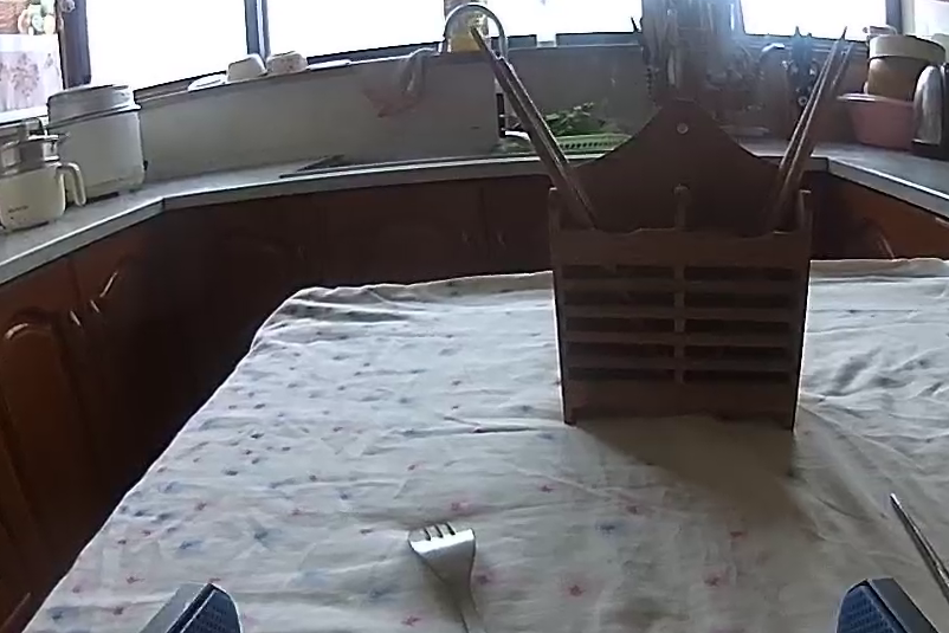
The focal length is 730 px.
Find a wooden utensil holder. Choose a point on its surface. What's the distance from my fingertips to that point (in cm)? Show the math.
Where the fingertips would meet: at (529, 566), depth: about 13.1 cm
Wooden utensil holder: at (675, 322), depth: about 40.4 cm
Forward = object depth - fingertip depth = 40.4 - 13.1 = 27.3 cm
Right of the fingertips: about 8.1 cm
Down from the fingertips: about -6.5 cm
Straight-line distance = sqrt(forward^2 + right^2 + down^2) = sqrt(27.3^2 + 8.1^2 + (-6.5)^2) = 29.2 cm
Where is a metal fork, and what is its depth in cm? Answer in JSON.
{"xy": [445, 547], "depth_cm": 30.3}
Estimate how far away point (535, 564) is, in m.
0.306
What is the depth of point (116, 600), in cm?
28.3
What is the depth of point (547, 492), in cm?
36.1
